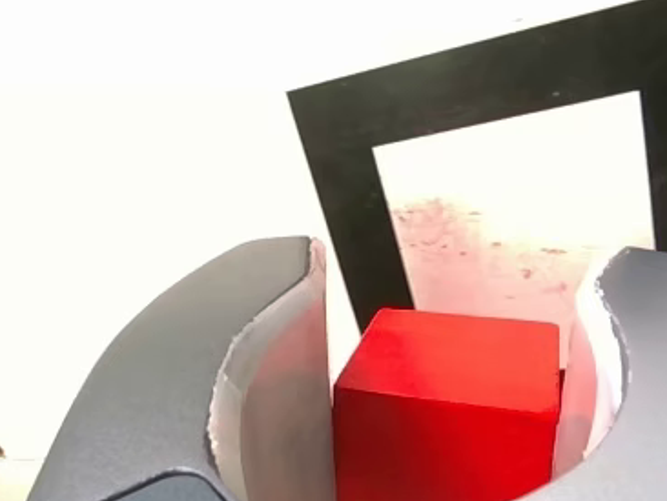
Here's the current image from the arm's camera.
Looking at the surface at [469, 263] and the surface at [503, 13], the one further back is the surface at [469, 263].
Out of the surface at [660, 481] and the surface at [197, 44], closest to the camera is the surface at [660, 481].
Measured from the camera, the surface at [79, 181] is 20.8 centimeters away.
